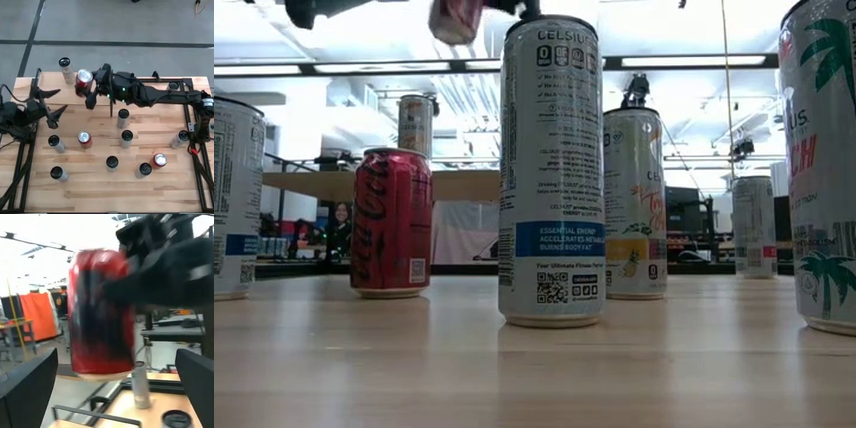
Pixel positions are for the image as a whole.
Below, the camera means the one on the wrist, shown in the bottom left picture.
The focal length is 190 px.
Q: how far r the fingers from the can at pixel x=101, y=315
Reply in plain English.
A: Straight-line range from the fingertips to the can at pixel x=101, y=315: 2.8 inches.
